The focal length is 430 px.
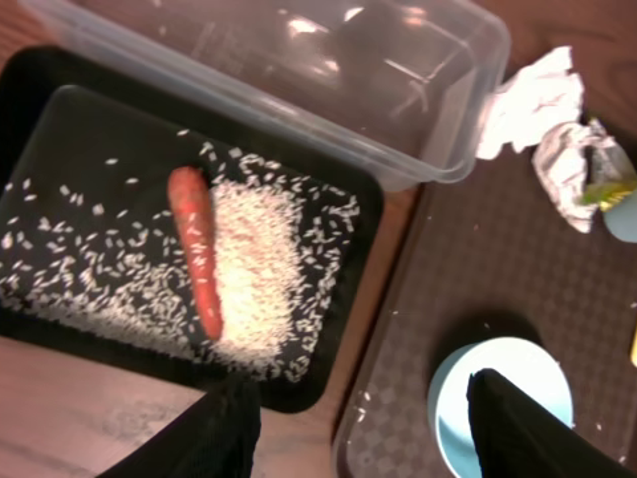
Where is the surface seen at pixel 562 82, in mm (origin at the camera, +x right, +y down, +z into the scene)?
(221, -141, 369)

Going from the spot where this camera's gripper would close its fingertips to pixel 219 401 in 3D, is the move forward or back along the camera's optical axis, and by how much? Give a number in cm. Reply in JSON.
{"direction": "back", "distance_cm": 1.7}

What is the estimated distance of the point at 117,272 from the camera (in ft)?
1.081

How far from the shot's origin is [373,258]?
14.29 inches

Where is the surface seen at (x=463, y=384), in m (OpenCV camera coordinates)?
(0.123, 0.122, 0.352)

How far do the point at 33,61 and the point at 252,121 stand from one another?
5.78 inches

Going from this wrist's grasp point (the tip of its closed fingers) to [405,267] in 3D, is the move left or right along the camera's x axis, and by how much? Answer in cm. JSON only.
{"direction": "right", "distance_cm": 6.7}

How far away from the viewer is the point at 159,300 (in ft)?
1.090

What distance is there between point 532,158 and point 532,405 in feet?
1.252

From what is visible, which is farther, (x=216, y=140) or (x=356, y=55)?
(x=356, y=55)

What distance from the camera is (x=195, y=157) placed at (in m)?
0.347

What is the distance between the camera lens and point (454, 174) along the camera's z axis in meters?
0.279

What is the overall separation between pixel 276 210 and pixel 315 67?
5.09 inches

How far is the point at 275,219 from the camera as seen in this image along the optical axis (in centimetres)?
35.1

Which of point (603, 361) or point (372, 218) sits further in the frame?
point (603, 361)

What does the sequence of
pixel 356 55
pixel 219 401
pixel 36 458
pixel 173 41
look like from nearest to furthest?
1. pixel 219 401
2. pixel 36 458
3. pixel 173 41
4. pixel 356 55

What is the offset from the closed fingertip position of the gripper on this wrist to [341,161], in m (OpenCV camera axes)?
(0.010, -0.093, 0.233)

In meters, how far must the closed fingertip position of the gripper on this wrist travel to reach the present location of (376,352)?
0.270

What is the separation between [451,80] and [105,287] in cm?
31.8

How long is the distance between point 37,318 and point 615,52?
0.585 m

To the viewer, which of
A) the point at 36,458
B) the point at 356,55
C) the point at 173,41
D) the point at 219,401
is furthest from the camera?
the point at 356,55

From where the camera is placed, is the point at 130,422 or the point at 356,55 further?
the point at 356,55

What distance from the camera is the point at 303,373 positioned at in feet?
1.128

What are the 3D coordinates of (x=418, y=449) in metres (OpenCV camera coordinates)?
(0.084, 0.176, 0.353)

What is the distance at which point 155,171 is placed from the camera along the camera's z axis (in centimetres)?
34.1

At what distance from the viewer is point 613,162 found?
1.156 feet
